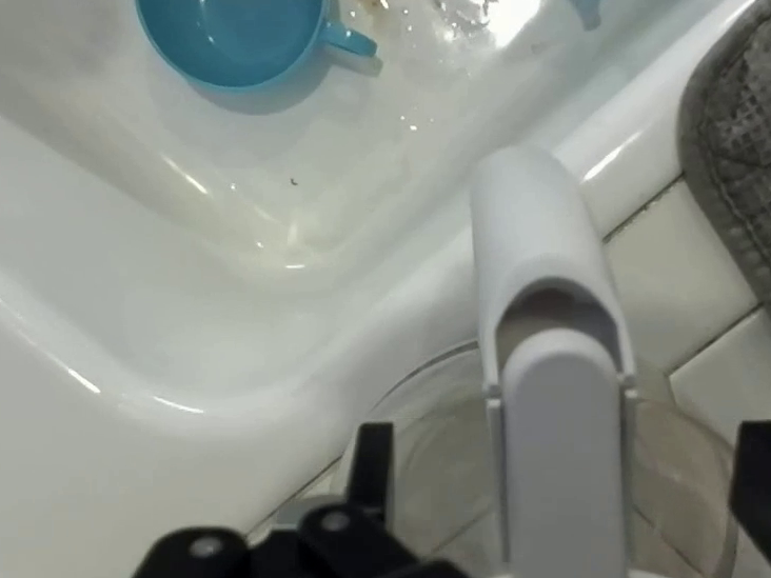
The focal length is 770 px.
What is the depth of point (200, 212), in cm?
45.9
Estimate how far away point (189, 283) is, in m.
0.408
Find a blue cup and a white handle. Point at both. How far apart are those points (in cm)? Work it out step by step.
Blue cup: at (233, 28), depth ≈ 42.3 cm
White handle: at (569, 476), depth ≈ 13.5 cm
Offset across the image ≈ 24.2 cm
Depth offset = 42.3 - 13.5 = 28.8 cm
Total distance = √(offset across the image² + depth offset²) = √(24.2² + 28.8²) = 37.6 cm
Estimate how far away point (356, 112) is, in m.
0.446
